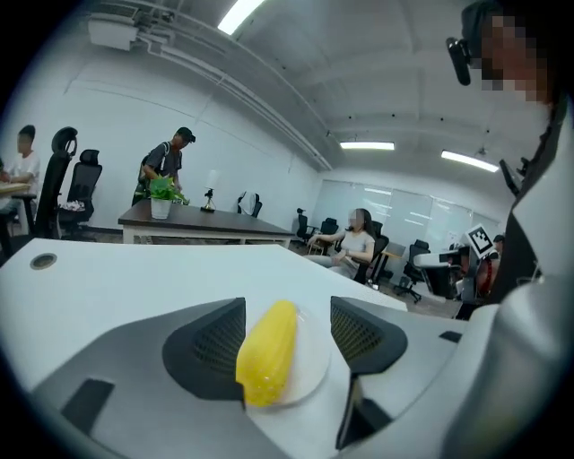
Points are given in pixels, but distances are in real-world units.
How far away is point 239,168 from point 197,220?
7.543 feet

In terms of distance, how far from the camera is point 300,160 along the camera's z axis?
148.71 inches

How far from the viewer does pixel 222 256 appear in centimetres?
39.5

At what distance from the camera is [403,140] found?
245.6cm

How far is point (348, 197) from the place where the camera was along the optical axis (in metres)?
3.750

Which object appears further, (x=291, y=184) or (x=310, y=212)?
(x=310, y=212)

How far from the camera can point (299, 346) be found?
0.163m

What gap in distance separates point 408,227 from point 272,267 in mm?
3711

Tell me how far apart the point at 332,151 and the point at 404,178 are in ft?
7.761

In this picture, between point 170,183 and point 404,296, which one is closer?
point 170,183

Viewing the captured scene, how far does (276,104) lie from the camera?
2412 millimetres

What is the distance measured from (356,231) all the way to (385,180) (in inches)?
112.24

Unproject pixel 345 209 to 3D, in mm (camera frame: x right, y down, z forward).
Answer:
(1658, -615, 3778)

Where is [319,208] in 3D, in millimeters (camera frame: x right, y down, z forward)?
(1008, -721, 4369)

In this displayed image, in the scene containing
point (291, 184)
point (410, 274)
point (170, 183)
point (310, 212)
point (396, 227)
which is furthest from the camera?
point (310, 212)

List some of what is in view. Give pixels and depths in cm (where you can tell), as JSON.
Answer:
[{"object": "plate", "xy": [310, 359]}, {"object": "corn cob", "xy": [266, 354], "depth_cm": 11.1}]

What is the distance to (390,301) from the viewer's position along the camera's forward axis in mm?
349

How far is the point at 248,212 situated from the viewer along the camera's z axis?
9.107 feet
